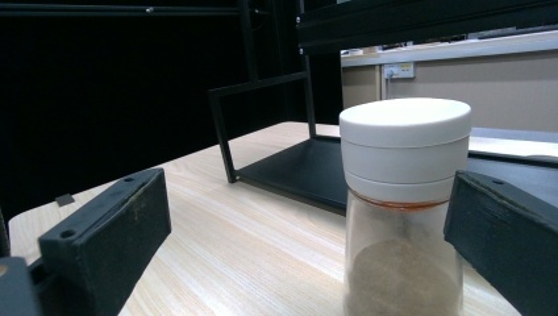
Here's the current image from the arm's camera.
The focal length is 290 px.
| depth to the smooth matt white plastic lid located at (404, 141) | 4in |
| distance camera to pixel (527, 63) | 49in |
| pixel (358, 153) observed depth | 5in |
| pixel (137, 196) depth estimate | 3in |
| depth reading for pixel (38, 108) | 39in |
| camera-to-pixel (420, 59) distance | 60in |
